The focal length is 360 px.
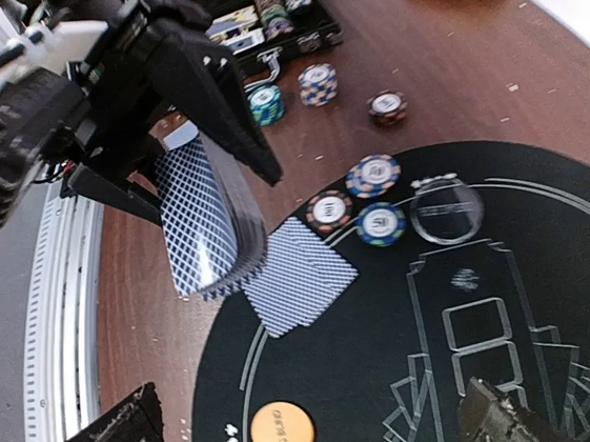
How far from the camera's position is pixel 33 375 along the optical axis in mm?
335

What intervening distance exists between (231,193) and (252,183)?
0.793 ft

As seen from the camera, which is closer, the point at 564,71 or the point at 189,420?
the point at 189,420

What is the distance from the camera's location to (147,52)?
4.78 inches

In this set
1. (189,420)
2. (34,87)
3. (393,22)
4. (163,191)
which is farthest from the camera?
(393,22)

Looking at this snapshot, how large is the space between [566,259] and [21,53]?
35.5 cm

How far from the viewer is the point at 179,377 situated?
0.290 meters

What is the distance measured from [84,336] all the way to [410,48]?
524mm

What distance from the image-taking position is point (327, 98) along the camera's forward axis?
1.281 feet

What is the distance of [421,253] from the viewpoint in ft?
0.910

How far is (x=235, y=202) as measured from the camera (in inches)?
5.07

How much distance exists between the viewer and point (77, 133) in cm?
14.0

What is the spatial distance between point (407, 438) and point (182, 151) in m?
0.236

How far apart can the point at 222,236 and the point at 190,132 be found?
0.052 metres

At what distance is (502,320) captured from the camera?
23.1 cm

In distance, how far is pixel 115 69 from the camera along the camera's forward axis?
0.420ft

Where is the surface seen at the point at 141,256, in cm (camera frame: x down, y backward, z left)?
(3.9, -37.1, 17.0)

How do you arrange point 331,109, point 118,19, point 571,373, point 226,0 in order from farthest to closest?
point 226,0 → point 331,109 → point 571,373 → point 118,19

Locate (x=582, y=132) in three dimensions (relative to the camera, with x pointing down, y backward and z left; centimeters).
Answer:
(-9.3, -27.9, -29.7)

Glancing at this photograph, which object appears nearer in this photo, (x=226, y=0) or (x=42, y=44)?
(x=42, y=44)

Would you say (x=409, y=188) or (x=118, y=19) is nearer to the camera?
(x=118, y=19)

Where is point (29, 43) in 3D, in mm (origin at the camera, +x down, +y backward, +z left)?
(-57, -85, 87)
